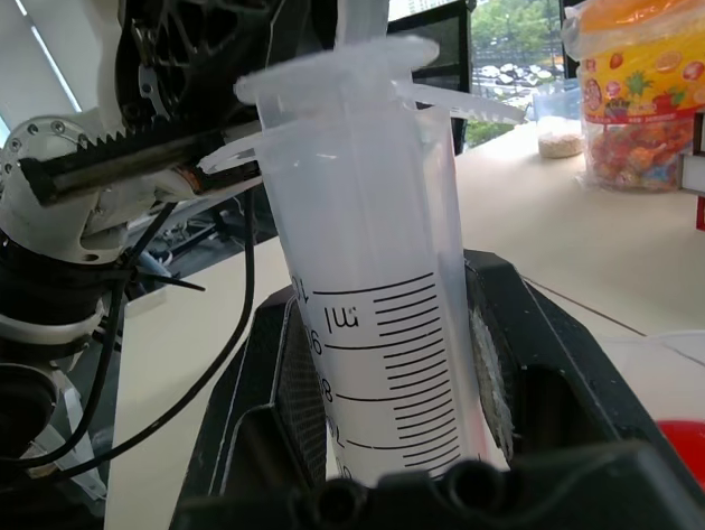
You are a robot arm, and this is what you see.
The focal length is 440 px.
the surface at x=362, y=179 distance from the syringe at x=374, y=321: 23 millimeters
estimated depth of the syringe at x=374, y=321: 74 millimeters
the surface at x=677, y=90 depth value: 414 millimeters
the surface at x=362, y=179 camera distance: 68 millimeters
